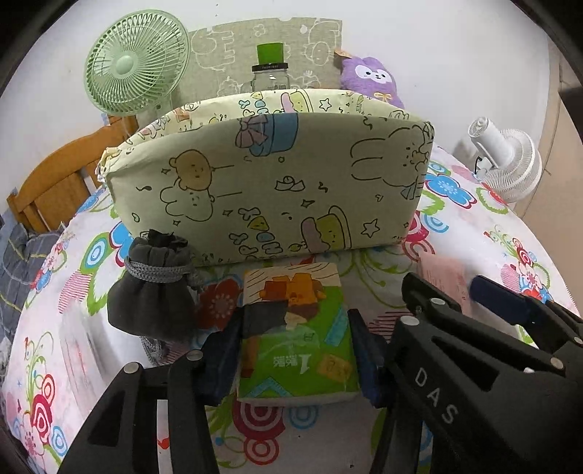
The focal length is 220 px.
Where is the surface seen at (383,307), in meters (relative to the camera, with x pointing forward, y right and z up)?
(0.130, 0.056, -0.033)

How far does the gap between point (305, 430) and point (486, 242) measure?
226mm

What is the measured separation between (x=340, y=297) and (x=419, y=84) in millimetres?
696

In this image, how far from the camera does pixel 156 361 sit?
0.11 m

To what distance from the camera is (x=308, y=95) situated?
0.19 m

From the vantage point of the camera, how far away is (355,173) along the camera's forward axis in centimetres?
11.2

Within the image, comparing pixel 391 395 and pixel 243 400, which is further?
pixel 243 400

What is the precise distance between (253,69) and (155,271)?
0.43 meters

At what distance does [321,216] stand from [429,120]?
68.7cm

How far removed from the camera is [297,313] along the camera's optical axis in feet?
0.33

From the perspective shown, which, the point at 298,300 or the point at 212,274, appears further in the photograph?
the point at 212,274

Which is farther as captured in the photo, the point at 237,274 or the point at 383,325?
the point at 237,274

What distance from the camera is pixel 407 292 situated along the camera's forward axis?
11.7 cm

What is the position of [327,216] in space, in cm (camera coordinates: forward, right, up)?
(13.2, 2.0, 2.3)

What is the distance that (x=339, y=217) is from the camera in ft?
0.44

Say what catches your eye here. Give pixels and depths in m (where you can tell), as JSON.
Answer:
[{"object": "grey drawstring pouch", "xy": [153, 288], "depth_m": 0.095}, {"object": "green lid", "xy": [271, 53]}, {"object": "wooden chair", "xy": [51, 182]}, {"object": "green desk fan", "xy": [137, 64]}, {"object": "pale yellow fabric bin", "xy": [270, 182], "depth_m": 0.111}]

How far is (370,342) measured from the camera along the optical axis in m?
0.08

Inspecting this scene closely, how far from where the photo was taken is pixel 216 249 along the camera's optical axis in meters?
0.14
